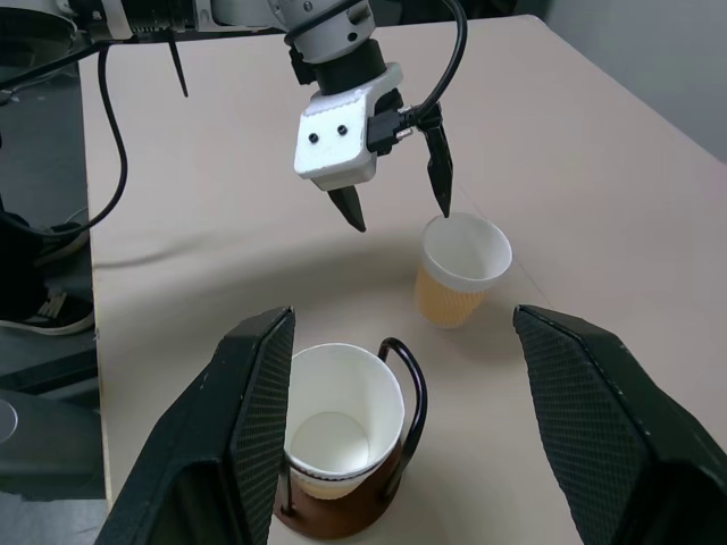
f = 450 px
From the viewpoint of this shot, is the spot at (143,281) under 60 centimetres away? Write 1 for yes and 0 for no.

1

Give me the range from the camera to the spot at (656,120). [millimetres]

654 millimetres

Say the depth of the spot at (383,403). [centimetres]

27.9 centimetres

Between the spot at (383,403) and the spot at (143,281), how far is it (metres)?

0.256 metres

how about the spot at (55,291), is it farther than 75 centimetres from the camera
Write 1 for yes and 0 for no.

1

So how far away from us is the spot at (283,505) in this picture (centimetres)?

29.1 centimetres

